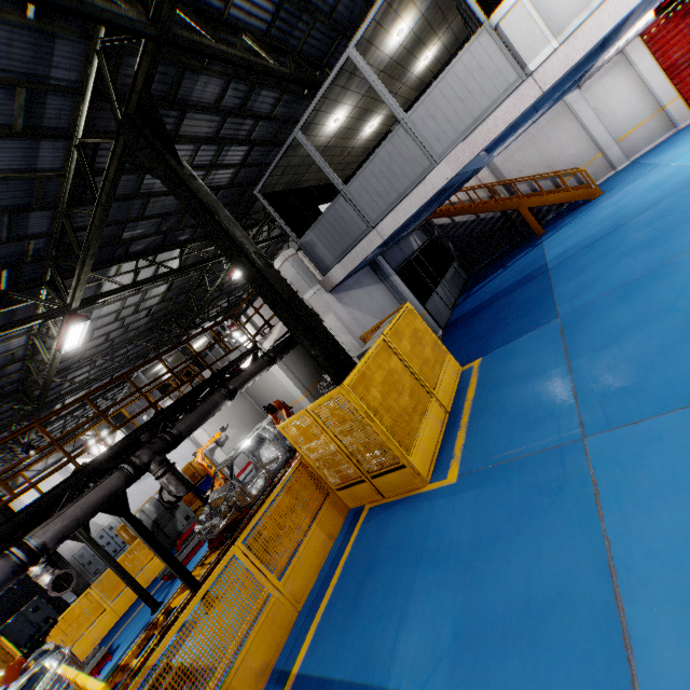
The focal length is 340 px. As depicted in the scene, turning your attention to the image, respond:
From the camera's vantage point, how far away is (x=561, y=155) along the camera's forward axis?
614 inches

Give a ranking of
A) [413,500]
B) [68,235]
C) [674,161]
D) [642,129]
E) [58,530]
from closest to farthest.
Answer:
[413,500] < [58,530] < [68,235] < [674,161] < [642,129]

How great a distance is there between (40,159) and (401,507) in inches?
371

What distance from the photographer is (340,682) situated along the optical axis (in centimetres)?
389

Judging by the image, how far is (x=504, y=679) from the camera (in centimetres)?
285

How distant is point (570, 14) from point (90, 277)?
13553 millimetres

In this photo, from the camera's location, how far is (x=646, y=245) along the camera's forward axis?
293 inches

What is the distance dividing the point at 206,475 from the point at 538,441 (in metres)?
16.5

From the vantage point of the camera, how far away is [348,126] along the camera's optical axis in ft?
33.2

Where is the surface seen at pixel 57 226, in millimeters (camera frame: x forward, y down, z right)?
(8188, -2802, -6819)

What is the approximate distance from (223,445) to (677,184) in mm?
19148

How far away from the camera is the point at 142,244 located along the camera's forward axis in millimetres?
11680

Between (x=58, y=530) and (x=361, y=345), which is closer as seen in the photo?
(x=58, y=530)

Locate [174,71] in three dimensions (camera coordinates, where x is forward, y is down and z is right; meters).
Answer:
(7.18, -5.69, -3.56)

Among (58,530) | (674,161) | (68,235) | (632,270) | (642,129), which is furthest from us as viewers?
(642,129)

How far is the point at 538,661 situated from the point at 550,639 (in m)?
0.19

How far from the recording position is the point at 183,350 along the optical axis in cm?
1948

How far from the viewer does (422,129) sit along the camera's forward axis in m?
7.23

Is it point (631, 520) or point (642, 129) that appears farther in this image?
point (642, 129)

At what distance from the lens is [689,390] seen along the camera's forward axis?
3.85m

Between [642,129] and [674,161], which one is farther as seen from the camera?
[642,129]

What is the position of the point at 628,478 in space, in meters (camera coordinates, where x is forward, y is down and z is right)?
(3.52, 1.36, 2.89)

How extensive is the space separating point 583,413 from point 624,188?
11.8 m
